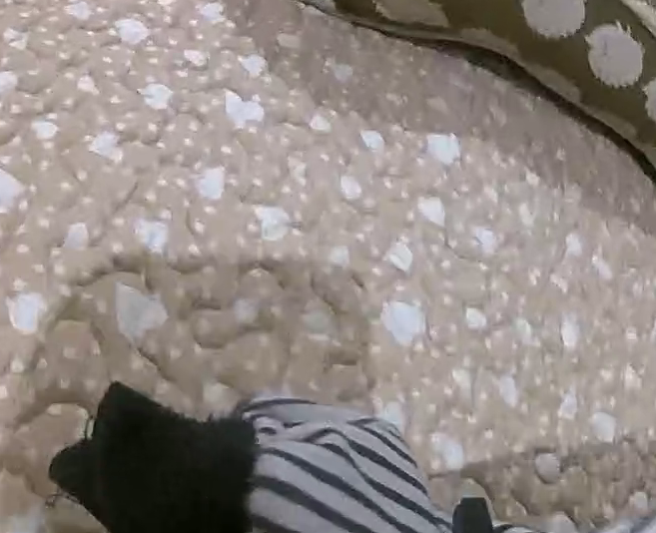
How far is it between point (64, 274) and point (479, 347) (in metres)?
0.15

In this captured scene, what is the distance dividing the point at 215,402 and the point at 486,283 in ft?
0.42

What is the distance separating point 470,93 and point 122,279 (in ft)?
0.70

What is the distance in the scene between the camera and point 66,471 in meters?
0.14

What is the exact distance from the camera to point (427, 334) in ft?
0.73

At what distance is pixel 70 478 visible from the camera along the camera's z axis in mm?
136

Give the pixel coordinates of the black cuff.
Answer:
(174, 495)

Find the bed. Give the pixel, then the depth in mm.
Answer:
(12,165), 176 mm

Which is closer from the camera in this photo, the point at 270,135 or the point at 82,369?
the point at 82,369

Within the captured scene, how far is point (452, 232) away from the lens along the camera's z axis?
254 millimetres

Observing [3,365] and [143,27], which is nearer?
[3,365]

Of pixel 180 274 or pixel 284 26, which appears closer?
pixel 180 274

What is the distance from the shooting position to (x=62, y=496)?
140mm

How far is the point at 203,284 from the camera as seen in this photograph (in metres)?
0.19

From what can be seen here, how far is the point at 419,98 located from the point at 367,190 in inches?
2.90

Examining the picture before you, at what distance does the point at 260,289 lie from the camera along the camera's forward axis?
7.84 inches

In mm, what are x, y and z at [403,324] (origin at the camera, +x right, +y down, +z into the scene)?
(27, 21, 219)

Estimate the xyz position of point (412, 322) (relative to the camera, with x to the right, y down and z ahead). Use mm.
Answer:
(31, 20, 221)

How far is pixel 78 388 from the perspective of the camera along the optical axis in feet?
0.51
